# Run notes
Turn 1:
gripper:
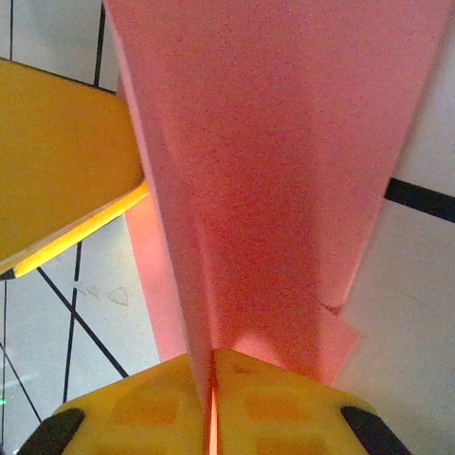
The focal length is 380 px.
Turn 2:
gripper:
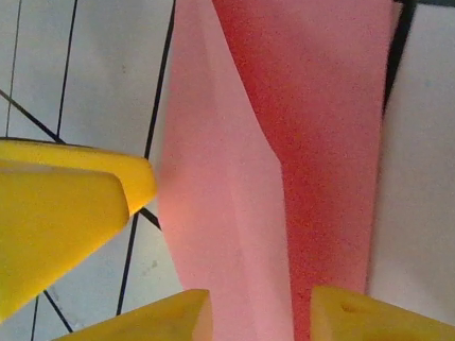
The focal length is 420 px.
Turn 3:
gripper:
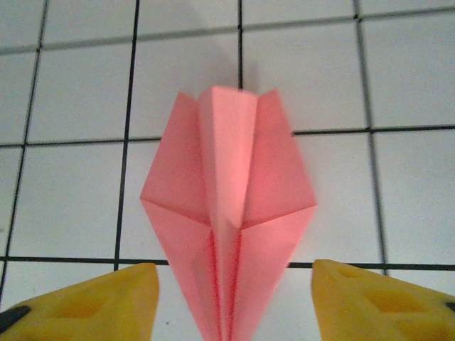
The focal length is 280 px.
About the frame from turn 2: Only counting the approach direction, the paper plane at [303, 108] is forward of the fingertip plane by 0.048 meters.
